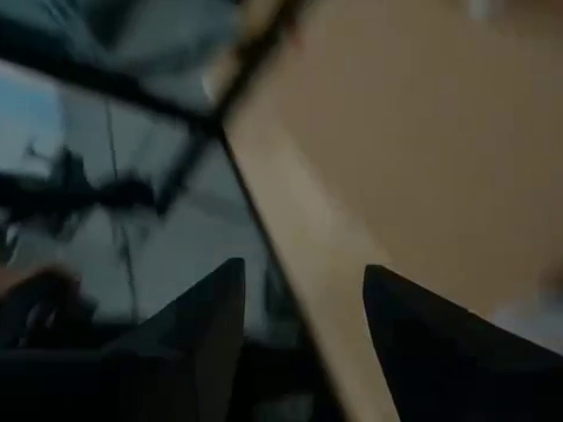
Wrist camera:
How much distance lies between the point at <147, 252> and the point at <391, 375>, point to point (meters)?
2.681m

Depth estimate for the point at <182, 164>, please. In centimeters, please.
87.0cm

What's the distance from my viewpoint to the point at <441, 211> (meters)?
0.419m

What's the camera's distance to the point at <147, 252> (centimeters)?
258.6cm

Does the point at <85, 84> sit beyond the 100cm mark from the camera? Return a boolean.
false

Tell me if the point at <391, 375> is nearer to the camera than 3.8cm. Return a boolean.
false

